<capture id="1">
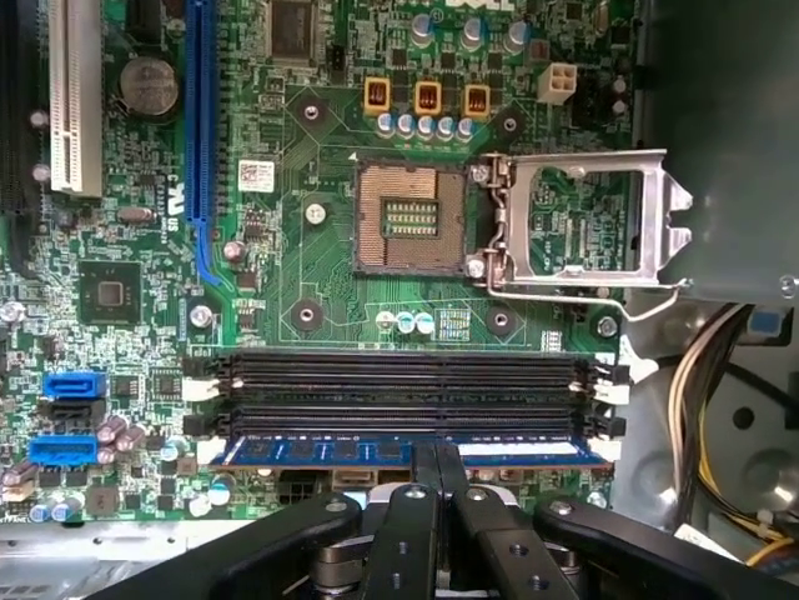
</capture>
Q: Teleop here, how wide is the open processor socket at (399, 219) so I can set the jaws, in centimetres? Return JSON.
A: {"value_cm": 4.1}
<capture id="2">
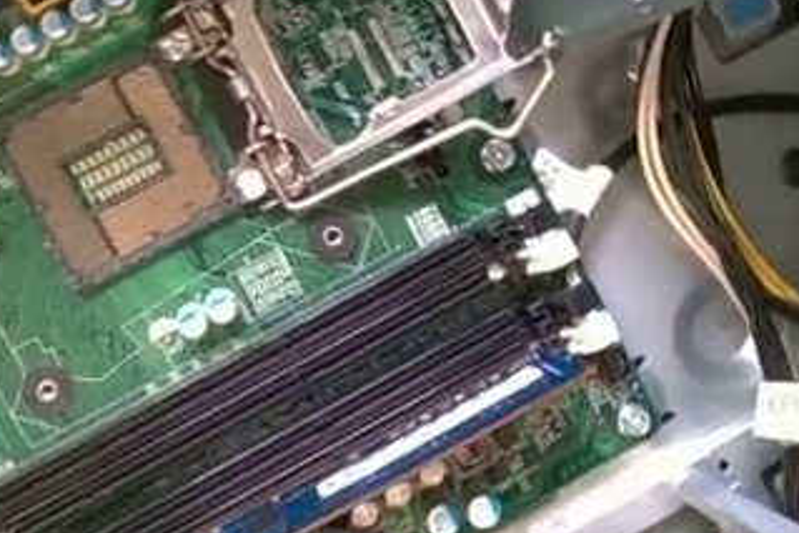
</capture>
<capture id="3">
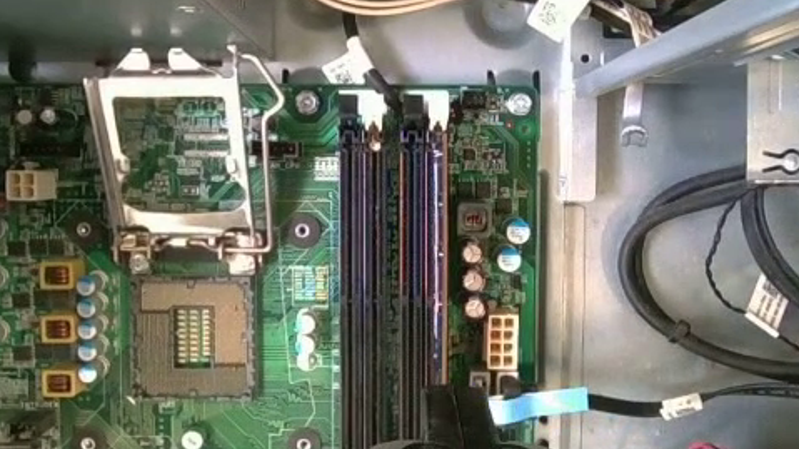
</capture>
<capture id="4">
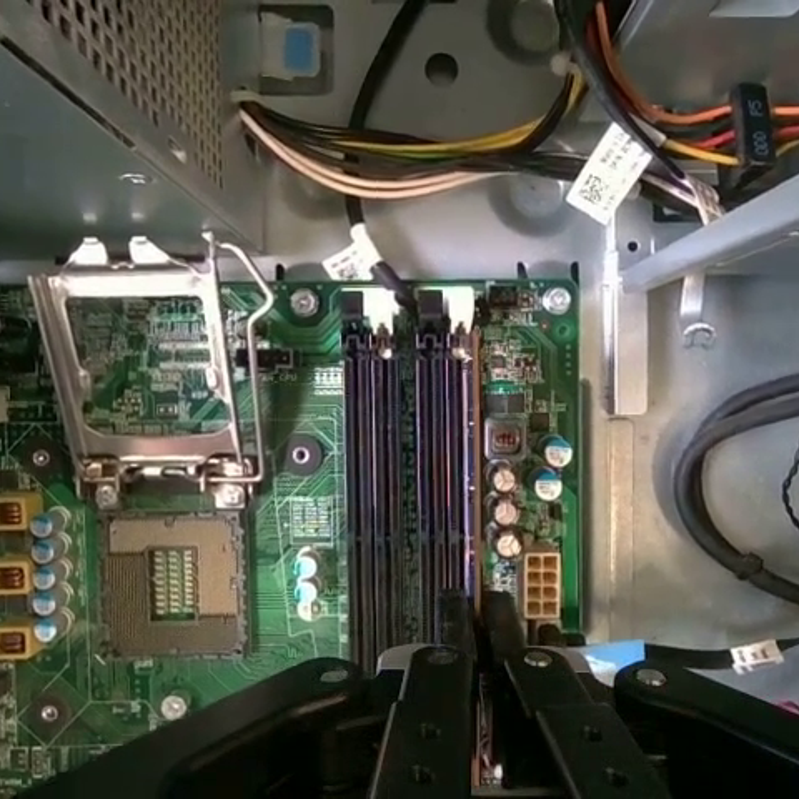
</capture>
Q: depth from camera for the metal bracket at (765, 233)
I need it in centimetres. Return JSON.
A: {"value_cm": 11.7}
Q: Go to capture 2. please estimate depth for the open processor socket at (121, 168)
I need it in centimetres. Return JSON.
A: {"value_cm": 22.8}
